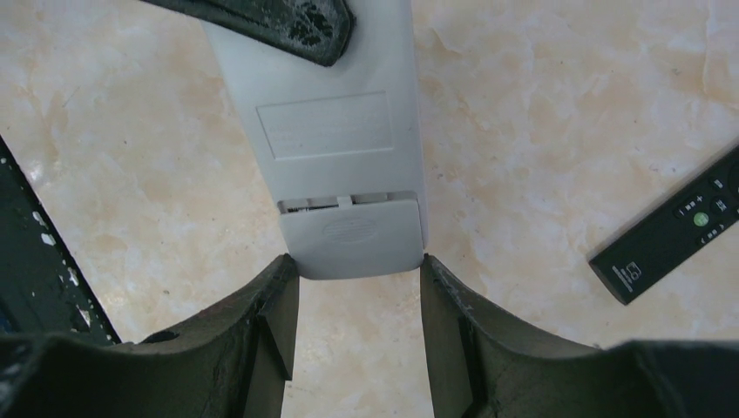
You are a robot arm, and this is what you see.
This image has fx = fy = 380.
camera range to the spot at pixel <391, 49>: 3.7 inches
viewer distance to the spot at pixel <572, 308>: 10.5 inches
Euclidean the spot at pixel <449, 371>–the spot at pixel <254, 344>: 1.8 inches
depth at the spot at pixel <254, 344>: 3.2 inches
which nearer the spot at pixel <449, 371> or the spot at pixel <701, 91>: the spot at pixel <449, 371>
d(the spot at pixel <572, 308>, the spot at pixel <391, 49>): 9.7 inches
